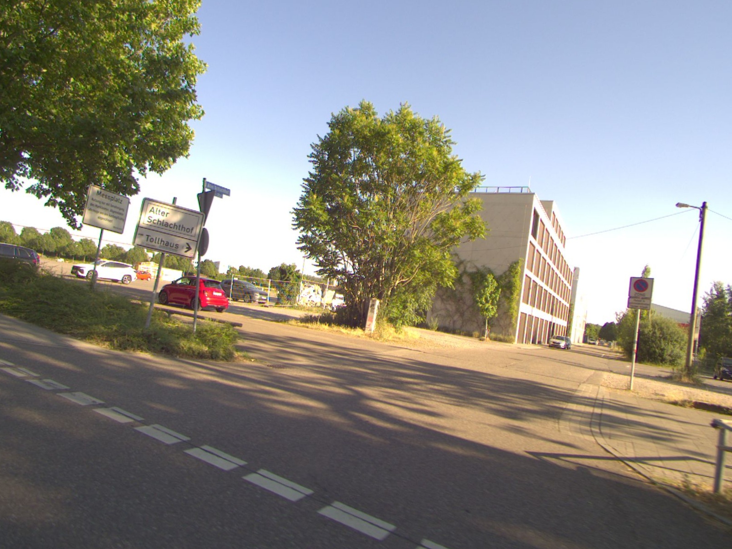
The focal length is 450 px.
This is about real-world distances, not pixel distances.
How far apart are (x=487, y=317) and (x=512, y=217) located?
1152 cm

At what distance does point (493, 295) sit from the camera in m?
40.2

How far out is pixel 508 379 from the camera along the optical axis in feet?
40.6

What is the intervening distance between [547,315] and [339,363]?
191 ft

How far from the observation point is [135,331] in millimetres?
9341

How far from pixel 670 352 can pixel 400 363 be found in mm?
41212

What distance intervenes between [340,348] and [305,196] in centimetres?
803

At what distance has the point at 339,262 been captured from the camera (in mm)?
21939

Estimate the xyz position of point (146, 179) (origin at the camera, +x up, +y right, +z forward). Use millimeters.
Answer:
(3320, -8001, 16286)

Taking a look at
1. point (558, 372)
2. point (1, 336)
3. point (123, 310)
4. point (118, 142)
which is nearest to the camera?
point (1, 336)

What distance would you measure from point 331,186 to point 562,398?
13302 millimetres

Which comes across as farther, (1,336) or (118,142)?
(118,142)

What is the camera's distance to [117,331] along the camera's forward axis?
886 centimetres

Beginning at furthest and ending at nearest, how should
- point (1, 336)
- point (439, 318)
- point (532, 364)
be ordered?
point (439, 318), point (532, 364), point (1, 336)

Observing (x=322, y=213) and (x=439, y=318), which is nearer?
(x=322, y=213)

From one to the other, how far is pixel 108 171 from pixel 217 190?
4.20 meters

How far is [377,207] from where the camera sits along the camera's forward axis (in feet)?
70.2

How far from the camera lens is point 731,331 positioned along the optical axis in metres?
47.8

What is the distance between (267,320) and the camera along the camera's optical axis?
22120 millimetres

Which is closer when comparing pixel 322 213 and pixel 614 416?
pixel 614 416

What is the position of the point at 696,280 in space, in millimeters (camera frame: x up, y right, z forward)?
(-294, 15903, 22293)

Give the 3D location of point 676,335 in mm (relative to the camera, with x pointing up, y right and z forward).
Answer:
(-5533, 29292, 43515)

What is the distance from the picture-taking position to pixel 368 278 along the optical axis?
20.8 meters
